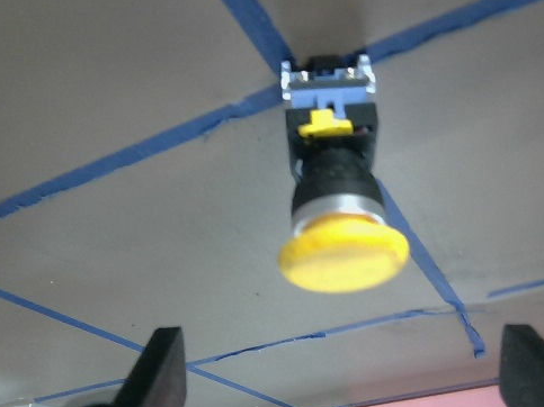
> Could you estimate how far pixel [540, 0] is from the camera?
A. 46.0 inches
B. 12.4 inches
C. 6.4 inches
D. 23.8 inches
C
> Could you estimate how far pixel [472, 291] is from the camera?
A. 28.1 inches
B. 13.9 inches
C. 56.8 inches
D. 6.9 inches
B
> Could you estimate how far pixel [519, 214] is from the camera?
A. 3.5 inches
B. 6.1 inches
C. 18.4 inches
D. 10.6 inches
D
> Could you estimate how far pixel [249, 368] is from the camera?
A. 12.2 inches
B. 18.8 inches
B
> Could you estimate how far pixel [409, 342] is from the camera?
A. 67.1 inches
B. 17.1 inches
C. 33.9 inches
B
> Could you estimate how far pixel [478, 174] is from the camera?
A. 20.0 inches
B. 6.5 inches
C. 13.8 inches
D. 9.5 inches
D
